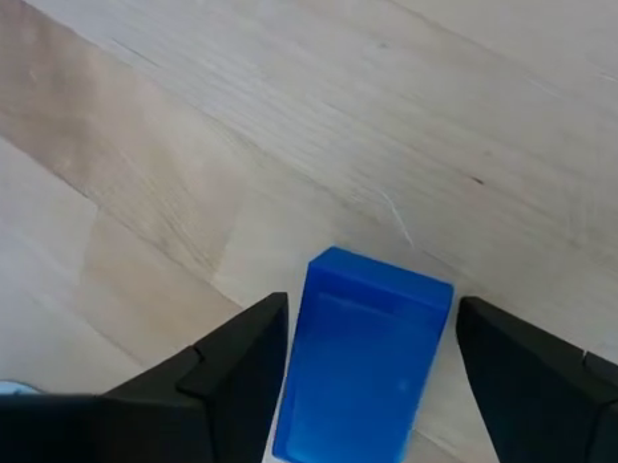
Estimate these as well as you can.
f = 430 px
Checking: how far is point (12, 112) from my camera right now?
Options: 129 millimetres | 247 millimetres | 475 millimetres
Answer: 129 millimetres
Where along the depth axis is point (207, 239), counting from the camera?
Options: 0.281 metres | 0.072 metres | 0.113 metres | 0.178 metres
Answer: 0.113 metres
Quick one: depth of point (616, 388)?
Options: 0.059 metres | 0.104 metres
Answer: 0.059 metres
